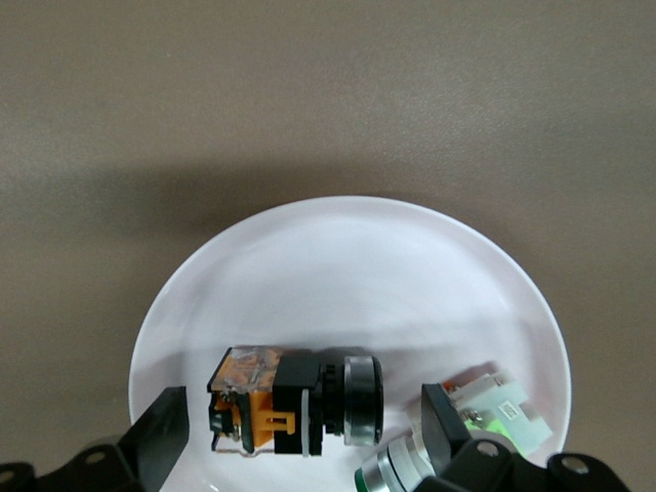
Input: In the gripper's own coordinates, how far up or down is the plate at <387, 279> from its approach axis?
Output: 0.046 m up
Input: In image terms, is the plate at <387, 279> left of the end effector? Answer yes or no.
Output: no
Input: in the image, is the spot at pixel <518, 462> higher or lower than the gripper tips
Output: lower
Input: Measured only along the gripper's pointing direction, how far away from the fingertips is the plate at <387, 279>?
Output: about 0.009 m
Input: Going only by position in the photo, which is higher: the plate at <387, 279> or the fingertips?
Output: the plate at <387, 279>
